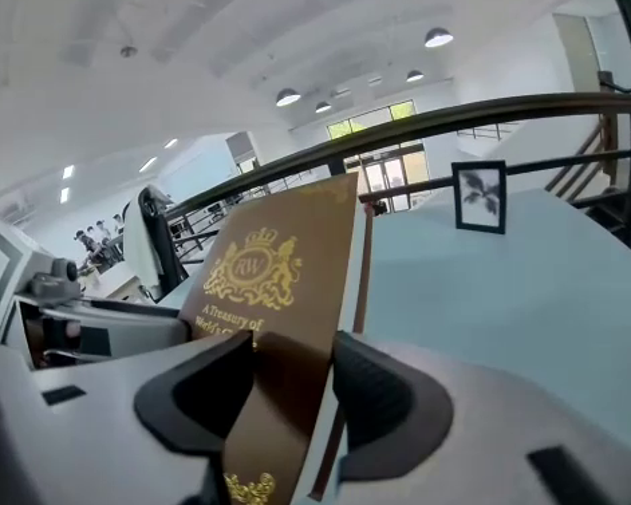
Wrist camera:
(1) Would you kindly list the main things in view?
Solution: A book, a picture frame, a railing, ceiling lights and gripper fingers
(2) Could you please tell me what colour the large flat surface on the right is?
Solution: Light blue
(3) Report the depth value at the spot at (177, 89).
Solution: 8.6 ft
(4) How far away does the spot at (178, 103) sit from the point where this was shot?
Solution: 9.1 ft
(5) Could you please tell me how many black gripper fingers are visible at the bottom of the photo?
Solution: There are two black gripper fingers.
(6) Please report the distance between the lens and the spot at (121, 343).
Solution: 0.3 ft
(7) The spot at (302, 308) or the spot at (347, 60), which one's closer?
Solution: the spot at (302, 308)
